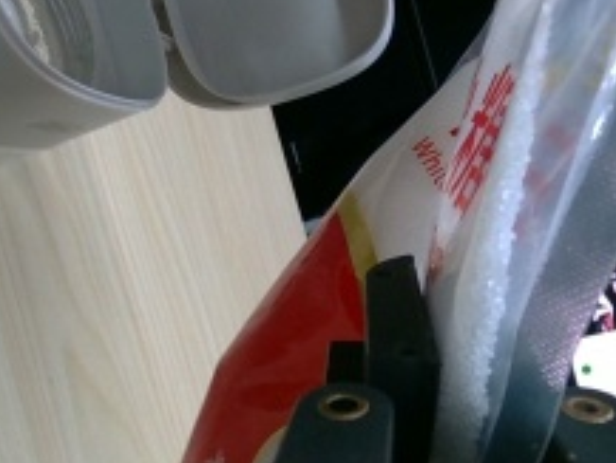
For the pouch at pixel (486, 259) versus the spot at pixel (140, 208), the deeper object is the spot at pixel (140, 208).
